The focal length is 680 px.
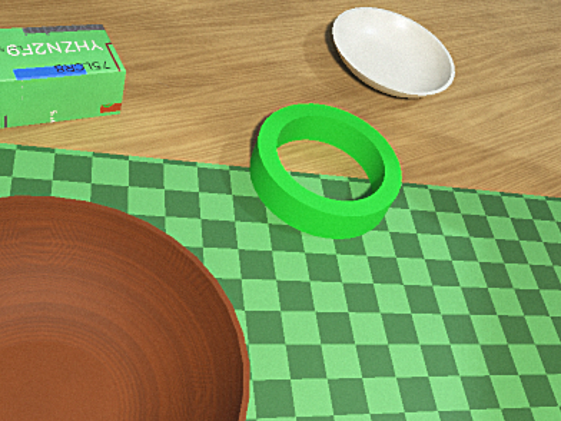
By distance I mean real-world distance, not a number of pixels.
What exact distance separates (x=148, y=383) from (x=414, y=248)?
20.1cm

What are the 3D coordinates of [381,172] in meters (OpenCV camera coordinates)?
(0.069, -0.026, 0.463)

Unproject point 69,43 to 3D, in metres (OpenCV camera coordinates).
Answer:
(-0.127, -0.101, 0.427)

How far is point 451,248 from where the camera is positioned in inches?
18.15

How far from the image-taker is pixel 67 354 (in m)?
0.339

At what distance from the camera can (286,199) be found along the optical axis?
42.2 centimetres

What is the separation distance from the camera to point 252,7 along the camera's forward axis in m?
0.573

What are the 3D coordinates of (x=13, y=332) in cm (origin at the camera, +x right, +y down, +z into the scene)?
(-12.8, 5.9, 33.8)

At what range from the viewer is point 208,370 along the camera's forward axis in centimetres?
32.5

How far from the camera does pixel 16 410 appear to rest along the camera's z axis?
31.7 centimetres

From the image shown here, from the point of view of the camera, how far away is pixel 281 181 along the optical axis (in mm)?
423

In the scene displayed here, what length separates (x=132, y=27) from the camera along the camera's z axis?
514 mm

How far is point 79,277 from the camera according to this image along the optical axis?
35.1 centimetres
